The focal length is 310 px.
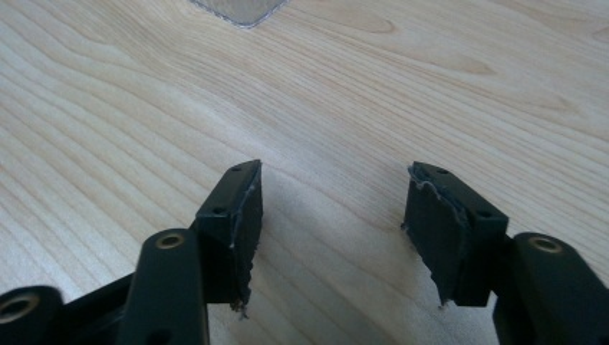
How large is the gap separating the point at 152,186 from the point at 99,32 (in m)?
0.096

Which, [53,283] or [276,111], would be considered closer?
[53,283]

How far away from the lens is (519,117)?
13.2 cm

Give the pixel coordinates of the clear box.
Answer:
(237,12)

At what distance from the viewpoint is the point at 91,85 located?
0.138m

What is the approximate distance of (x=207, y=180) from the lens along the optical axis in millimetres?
117

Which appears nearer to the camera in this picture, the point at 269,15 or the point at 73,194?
the point at 73,194

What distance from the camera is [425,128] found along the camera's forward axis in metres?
0.128

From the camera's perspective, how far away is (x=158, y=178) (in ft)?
0.383

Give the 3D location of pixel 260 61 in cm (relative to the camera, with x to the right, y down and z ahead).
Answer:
(-2.0, -5.2, 14.6)

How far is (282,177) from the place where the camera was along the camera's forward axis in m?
0.118

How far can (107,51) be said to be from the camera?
0.148 meters

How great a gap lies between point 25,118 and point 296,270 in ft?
0.425

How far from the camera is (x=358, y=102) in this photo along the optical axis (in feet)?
0.441

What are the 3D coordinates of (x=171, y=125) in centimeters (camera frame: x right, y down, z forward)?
(-5.4, -2.0, 12.8)

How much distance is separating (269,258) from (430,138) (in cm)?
7.9

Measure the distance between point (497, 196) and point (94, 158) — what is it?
6.07 inches

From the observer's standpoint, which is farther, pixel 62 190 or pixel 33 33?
pixel 33 33
